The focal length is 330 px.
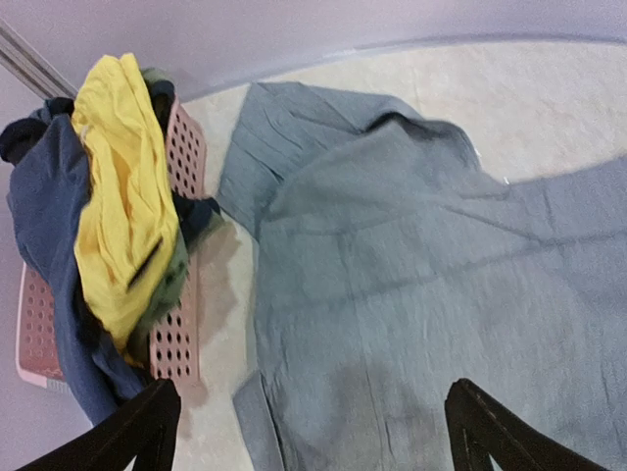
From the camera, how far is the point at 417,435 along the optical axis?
214 mm

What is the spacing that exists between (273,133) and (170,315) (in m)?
0.21

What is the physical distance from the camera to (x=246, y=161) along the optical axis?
34.5 cm

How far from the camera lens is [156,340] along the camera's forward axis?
0.755 feet

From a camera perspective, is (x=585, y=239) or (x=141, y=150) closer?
(x=141, y=150)

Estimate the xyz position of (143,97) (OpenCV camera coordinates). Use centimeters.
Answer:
(-14.5, -11.5, 24.7)

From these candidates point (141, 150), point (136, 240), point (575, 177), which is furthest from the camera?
point (575, 177)

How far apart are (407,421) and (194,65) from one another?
0.46m

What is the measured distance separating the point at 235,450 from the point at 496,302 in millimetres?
271

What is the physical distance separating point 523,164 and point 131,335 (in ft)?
1.25

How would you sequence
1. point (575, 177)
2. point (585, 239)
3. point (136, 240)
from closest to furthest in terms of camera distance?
point (136, 240), point (585, 239), point (575, 177)

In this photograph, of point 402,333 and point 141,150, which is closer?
point 141,150

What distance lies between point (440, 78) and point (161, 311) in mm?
370

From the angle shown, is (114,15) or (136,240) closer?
(136,240)

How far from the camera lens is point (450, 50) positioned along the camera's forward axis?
352mm

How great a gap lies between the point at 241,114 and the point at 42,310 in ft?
1.08

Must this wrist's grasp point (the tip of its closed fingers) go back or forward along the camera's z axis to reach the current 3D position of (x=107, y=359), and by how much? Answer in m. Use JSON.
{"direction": "forward", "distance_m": 0.075}

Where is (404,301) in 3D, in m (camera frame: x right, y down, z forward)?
(0.078, 0.060, 0.269)

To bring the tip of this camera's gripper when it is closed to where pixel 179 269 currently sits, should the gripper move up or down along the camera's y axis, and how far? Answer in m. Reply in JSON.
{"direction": "up", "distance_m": 0.028}

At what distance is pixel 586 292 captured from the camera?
0.773 ft

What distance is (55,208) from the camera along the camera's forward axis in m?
0.23

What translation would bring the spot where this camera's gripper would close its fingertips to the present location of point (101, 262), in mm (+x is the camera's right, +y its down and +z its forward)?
(-127, -33, 81)

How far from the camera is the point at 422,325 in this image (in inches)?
10.23

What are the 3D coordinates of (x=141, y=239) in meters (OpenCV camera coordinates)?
(-0.105, 0.006, 0.188)

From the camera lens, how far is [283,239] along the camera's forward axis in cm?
30.1

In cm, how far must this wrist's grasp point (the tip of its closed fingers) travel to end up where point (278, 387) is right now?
18.5

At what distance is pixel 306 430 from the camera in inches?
9.40
